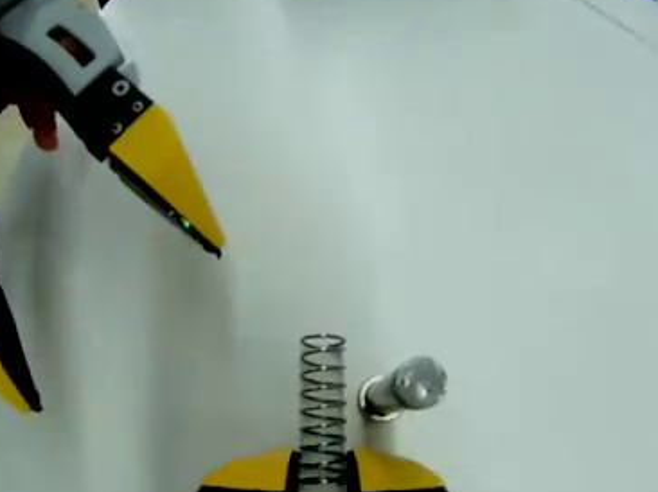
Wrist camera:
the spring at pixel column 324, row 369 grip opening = 15 millimetres
